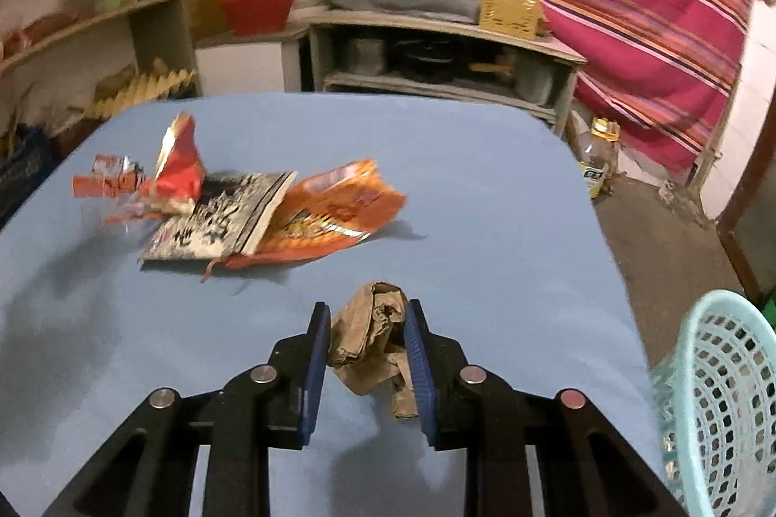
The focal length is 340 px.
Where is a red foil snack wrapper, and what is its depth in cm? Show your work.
Pixel: (328, 213)
Opposite edges: (298, 184), (322, 255)
Size in the image = sqrt((322 - 298)**2 + (255 - 184)**2) = 75 px
Real size ~ 5.4 cm
Depth = focal length * real size / size in the image = 340 * 5.4 / 75 = 24.5 cm
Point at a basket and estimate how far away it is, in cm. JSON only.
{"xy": [509, 11], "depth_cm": 66.8}
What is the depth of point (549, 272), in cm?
22.3
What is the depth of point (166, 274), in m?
0.223
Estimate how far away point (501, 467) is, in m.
0.045
